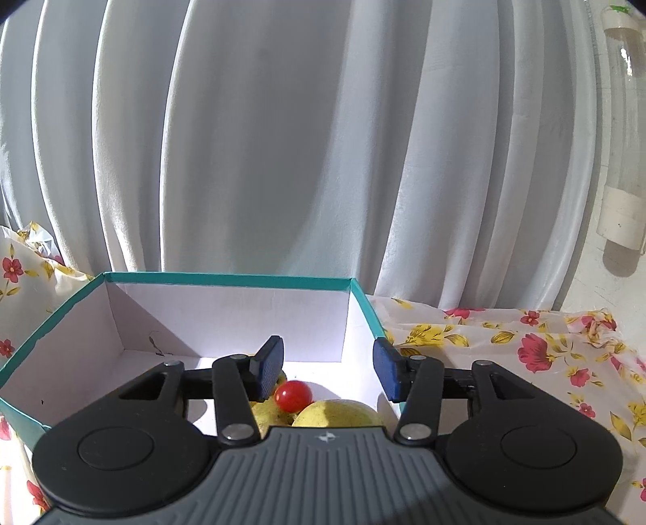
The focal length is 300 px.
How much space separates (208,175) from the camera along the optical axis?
372mm

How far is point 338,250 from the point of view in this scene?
44.9 cm

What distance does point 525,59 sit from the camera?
29.9cm

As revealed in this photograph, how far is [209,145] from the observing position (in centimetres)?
35.2

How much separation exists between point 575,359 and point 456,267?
0.255 m

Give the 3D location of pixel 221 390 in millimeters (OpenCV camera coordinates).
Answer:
(-28, 31, 73)

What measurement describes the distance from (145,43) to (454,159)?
473 millimetres

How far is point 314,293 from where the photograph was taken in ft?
0.991

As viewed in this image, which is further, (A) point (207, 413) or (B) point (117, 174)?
(B) point (117, 174)

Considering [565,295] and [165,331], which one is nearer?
[165,331]

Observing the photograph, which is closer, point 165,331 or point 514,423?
point 514,423

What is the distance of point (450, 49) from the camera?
0.310 metres

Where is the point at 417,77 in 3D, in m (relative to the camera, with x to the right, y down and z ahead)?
(0.127, -0.272, 0.345)

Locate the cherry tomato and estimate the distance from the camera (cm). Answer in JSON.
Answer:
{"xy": [293, 396], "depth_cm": 19.6}

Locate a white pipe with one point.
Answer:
(622, 162)

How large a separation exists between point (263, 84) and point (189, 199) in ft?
0.607

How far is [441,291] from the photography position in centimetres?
48.0

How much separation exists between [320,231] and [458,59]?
1.085ft

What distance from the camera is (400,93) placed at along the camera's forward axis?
356 mm

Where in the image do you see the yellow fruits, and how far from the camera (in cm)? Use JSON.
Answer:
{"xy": [337, 414], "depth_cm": 15.4}
